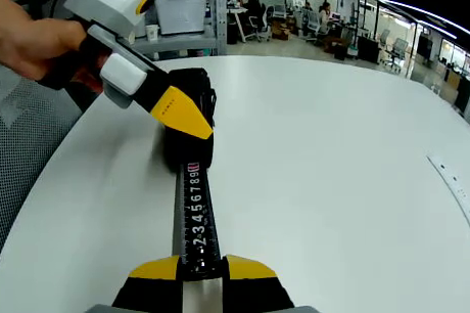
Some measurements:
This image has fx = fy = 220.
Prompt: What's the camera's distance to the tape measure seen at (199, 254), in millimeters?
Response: About 116 mm from the camera.

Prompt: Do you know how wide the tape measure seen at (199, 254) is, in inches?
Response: 1.0 in

